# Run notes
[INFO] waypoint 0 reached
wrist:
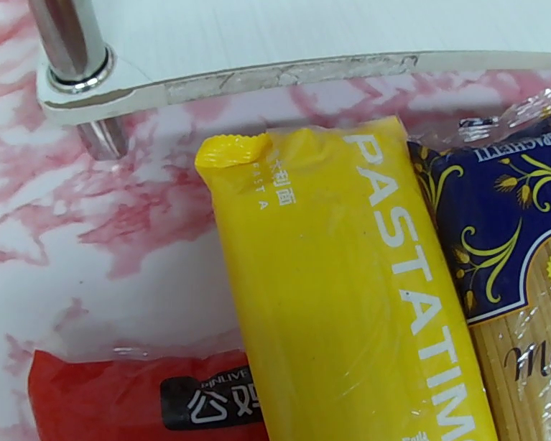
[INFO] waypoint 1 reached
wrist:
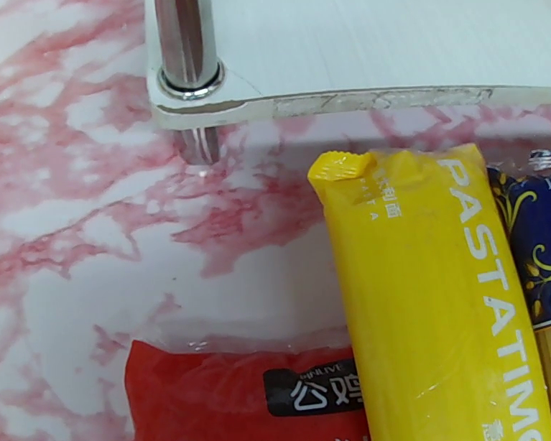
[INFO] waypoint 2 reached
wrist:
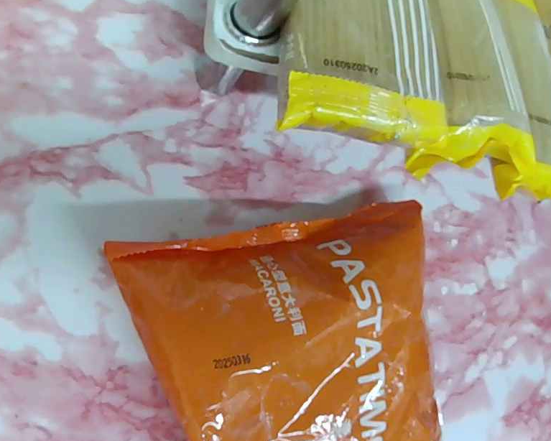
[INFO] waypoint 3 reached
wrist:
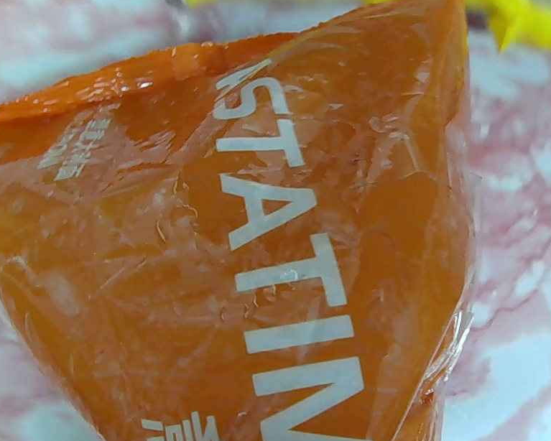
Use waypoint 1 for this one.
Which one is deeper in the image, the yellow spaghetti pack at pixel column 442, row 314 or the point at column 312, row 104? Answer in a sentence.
The point at column 312, row 104, it's more distant.
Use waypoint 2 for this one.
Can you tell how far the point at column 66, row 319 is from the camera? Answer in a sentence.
It's 22.3 centimeters away.
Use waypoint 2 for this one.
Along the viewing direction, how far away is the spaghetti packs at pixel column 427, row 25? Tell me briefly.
Approximately 22.5 centimeters.
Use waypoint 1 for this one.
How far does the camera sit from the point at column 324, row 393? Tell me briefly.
Estimated at 17.7 centimeters.
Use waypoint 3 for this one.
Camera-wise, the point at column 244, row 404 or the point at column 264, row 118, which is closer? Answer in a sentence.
The point at column 244, row 404 is closest.
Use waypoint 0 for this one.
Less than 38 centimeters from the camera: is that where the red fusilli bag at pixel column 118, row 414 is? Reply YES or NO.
YES.
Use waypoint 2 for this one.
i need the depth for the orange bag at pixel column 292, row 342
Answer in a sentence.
It's 21.1 centimeters away.
